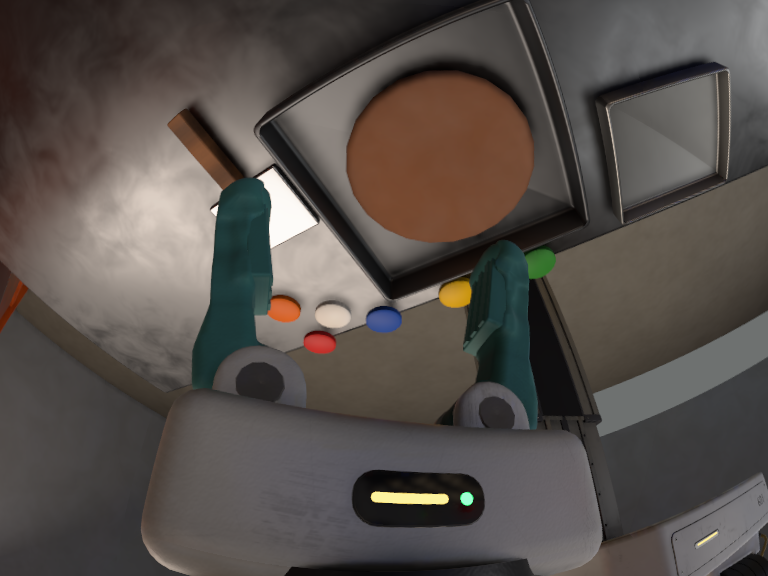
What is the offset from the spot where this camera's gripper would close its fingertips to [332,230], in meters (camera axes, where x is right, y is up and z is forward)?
(-0.043, 0.031, 0.187)

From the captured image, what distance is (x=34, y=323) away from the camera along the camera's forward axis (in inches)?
72.63

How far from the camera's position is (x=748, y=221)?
1265 mm

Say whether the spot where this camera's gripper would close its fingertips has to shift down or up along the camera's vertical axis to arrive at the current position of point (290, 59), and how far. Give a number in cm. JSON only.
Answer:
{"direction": "up", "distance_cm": 15.6}

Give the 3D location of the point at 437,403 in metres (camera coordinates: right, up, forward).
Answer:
(0.372, -0.803, 2.415)

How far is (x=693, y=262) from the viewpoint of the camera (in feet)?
4.891

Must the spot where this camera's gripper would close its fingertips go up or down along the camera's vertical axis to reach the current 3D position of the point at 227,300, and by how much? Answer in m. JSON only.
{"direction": "down", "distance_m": 0.022}

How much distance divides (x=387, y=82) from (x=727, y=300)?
111.66 inches

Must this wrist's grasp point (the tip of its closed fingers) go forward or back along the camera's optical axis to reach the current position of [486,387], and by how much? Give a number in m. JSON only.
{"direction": "back", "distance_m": 0.044}

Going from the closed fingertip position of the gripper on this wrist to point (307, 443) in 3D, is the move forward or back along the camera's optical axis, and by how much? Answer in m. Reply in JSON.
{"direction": "back", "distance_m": 0.077}

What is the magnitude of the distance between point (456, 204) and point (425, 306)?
1.414 meters

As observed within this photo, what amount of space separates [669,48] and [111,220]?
59.5 cm

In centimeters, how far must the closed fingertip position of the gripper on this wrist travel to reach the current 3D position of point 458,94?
17.3

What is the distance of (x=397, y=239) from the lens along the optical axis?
1.161 feet

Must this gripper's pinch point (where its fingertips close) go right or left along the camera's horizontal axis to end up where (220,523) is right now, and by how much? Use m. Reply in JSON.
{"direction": "left", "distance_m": 0.018}

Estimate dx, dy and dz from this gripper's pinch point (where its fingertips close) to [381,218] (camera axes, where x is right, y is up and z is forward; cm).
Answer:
(0.0, 4.2, 19.1)

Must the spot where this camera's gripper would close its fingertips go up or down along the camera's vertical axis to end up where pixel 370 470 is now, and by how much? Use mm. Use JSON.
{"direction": "down", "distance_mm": 43}

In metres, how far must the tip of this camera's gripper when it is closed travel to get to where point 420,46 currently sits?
0.191

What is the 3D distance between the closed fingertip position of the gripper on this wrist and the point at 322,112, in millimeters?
191

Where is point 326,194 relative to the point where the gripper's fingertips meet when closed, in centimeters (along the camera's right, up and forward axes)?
(-5.0, 6.5, 19.3)
